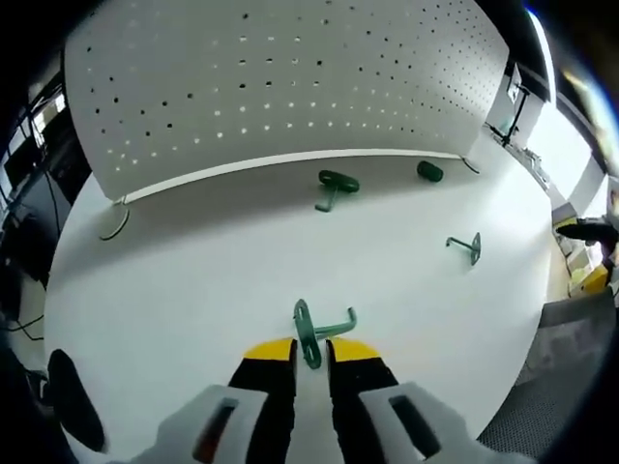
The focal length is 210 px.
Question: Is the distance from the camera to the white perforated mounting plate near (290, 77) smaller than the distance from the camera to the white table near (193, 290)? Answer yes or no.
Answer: No

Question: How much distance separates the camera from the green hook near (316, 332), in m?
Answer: Maybe 0.128 metres.

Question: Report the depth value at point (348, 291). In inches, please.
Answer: About 5.9 inches from the camera.

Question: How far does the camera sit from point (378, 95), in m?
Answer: That's 0.201 metres.

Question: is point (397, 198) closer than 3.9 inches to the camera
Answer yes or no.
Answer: No

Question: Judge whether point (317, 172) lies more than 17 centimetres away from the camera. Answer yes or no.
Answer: Yes

